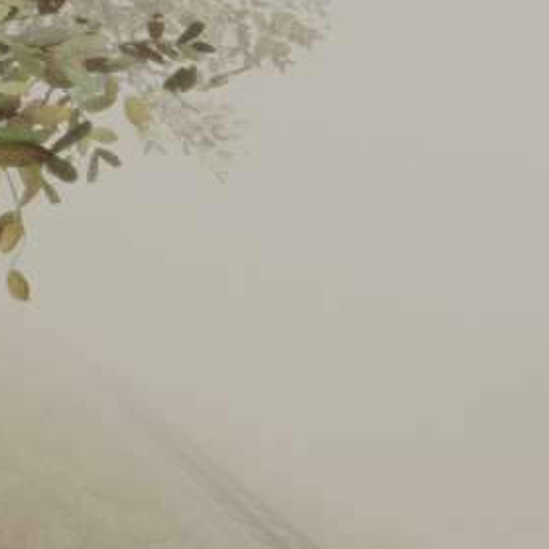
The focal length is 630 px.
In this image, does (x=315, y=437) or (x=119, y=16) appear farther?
(x=315, y=437)

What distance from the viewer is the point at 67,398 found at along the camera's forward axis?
22094 millimetres

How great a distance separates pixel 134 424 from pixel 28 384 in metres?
3.93

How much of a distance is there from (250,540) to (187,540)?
1541mm

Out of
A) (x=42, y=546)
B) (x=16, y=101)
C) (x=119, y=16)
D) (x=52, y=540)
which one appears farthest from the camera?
(x=52, y=540)

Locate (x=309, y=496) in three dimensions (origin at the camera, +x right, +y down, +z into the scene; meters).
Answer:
(1.89, 9.75, 30.71)

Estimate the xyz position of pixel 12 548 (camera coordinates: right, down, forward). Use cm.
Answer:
(-317, 328, 907)

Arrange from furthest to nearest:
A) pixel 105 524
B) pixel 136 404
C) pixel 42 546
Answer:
pixel 136 404, pixel 105 524, pixel 42 546

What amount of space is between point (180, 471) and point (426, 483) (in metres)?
33.8

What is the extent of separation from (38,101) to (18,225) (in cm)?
63

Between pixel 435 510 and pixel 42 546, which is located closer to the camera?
pixel 42 546

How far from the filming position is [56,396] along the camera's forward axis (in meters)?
22.0

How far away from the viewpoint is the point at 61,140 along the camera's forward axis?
100 inches

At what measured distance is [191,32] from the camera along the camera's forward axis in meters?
2.75

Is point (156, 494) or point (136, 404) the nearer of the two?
point (156, 494)

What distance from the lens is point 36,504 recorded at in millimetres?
10143

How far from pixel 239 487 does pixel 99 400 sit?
8.86 meters
